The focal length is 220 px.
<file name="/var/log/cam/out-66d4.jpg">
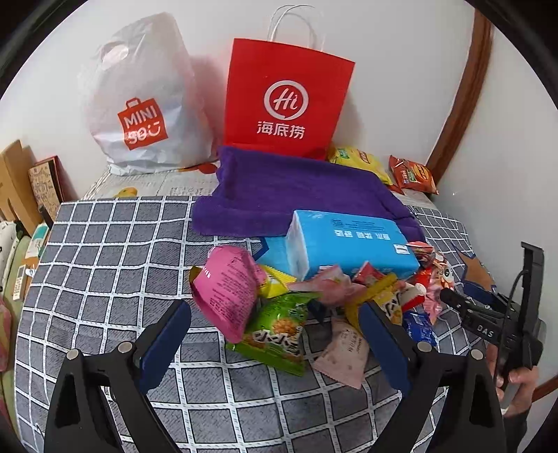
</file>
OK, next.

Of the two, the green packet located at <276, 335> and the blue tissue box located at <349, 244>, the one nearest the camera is the green packet.
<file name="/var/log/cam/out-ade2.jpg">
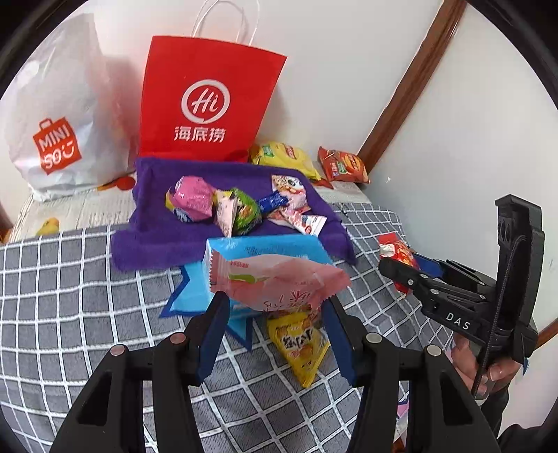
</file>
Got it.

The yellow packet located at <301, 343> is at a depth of 20.1 cm.
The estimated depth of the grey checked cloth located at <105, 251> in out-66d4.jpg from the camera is 21.8 cm.
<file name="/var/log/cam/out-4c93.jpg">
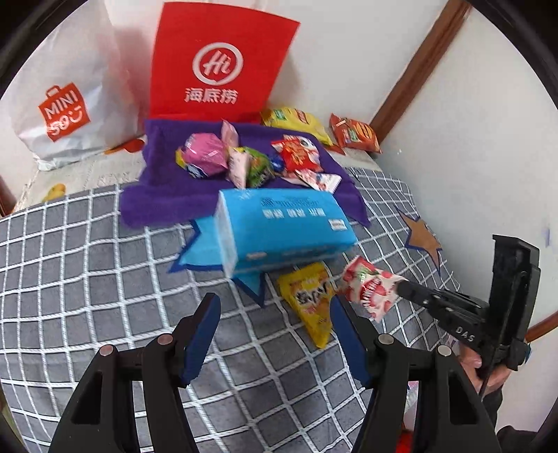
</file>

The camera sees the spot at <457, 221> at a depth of 45.9 cm.
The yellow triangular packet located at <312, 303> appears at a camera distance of 20.5 cm.
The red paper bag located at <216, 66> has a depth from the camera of 26.0 cm.
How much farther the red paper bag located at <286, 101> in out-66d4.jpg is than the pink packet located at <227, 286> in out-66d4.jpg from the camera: 18.1 cm.
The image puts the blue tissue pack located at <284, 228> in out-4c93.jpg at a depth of 22.1 cm.
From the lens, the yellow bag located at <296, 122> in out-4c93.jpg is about 44.5 cm away.
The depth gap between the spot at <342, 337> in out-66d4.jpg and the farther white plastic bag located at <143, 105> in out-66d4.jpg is 7.5 cm.
